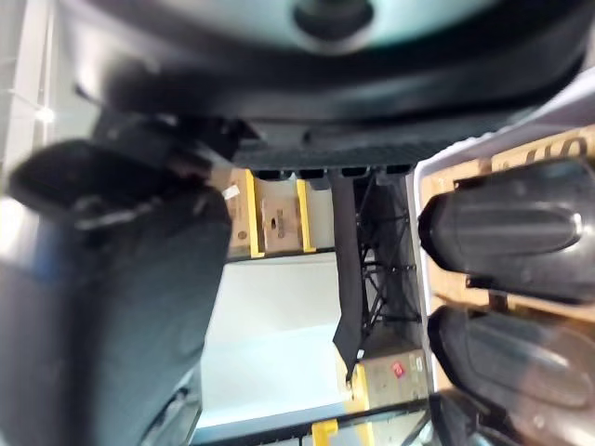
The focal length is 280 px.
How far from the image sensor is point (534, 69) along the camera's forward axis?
0.051 metres

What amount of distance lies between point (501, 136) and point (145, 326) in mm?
407

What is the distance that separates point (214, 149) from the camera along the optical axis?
6.2 centimetres

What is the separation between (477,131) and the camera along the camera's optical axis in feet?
0.207

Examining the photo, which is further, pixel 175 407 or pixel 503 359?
pixel 503 359

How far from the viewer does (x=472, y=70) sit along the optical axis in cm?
4.9

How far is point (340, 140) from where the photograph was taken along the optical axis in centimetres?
6.7

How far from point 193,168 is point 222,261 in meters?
0.027

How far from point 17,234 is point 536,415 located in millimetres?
458

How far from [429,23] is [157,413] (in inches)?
4.19

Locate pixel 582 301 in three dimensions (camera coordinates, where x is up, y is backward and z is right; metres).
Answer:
(-0.067, -0.259, 0.260)

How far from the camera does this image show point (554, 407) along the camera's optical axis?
290 mm

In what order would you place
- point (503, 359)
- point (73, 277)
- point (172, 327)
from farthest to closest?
point (503, 359) → point (172, 327) → point (73, 277)

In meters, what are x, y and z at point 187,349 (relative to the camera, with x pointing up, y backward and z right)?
(-0.032, -0.074, -0.031)

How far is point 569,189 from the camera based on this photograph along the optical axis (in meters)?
0.263

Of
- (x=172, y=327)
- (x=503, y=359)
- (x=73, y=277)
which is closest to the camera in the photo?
(x=73, y=277)

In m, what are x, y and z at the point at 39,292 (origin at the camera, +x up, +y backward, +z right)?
(-0.010, -0.044, -0.042)

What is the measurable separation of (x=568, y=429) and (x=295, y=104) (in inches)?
16.46

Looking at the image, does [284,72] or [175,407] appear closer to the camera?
[284,72]

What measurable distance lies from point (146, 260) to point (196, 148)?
2.5 cm

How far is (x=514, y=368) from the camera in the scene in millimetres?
318

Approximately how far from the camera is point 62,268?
1.76 inches
